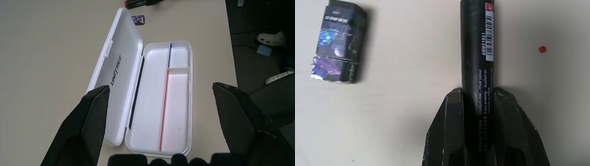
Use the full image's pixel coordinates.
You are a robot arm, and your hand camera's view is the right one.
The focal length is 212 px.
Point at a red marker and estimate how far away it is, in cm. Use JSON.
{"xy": [477, 45], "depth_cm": 10.8}
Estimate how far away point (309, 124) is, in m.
0.118
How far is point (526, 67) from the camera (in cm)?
12.1
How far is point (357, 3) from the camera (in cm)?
12.1
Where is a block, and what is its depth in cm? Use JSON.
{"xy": [338, 40], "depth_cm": 10.7}
